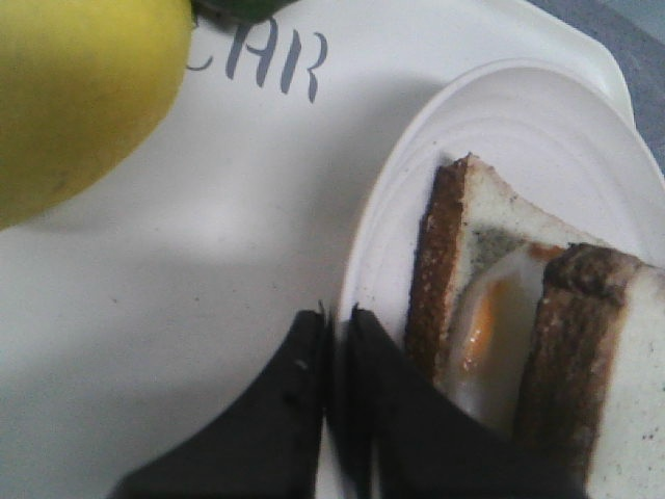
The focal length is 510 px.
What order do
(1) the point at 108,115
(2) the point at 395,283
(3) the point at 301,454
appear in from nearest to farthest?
(3) the point at 301,454
(1) the point at 108,115
(2) the point at 395,283

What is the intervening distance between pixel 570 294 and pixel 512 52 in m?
0.206

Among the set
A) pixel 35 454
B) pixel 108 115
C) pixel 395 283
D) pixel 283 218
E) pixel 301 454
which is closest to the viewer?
pixel 301 454

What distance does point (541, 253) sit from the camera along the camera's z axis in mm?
144

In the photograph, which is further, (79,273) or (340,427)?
(79,273)

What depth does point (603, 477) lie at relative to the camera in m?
0.124

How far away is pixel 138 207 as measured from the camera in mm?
156

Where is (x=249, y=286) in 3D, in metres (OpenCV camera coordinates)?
(-0.028, 0.020, 0.174)

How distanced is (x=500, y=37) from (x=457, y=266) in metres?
0.193

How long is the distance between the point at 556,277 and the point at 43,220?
0.458 feet

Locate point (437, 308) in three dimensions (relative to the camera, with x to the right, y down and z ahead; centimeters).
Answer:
(3.1, 2.4, 15.1)

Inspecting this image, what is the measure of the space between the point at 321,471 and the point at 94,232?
9.7cm

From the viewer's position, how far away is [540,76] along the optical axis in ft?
0.581

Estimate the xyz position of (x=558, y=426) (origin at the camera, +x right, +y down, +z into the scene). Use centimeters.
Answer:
(5.6, 5.0, 12.7)

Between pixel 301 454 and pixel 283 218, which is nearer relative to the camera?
pixel 301 454

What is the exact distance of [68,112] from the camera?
100mm

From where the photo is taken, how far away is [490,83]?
170mm

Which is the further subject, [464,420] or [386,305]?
[386,305]

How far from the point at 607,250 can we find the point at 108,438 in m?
0.142

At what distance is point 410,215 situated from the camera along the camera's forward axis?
0.542ft

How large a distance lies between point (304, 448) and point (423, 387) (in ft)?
0.077

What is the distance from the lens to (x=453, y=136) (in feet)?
0.582

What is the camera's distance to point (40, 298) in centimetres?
13.7
